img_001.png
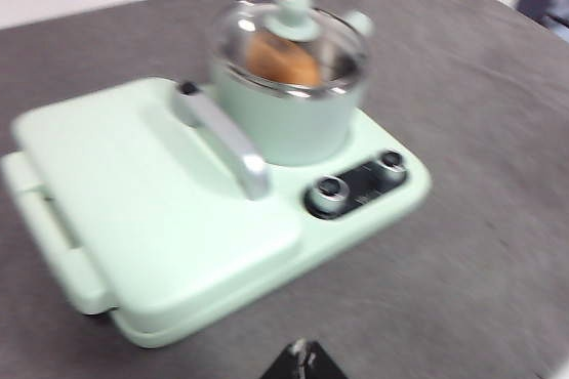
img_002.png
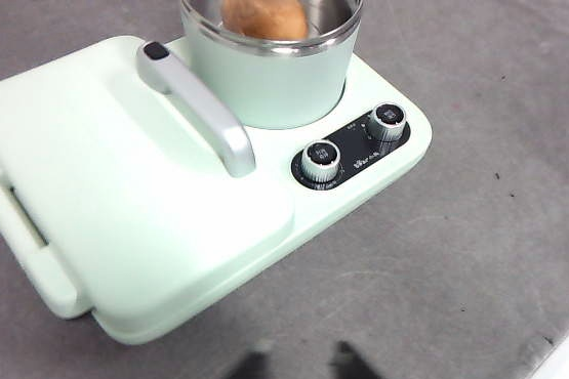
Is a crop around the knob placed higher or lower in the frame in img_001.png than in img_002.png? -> lower
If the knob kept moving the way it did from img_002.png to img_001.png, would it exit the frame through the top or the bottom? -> the bottom
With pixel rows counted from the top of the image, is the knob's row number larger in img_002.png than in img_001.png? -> no
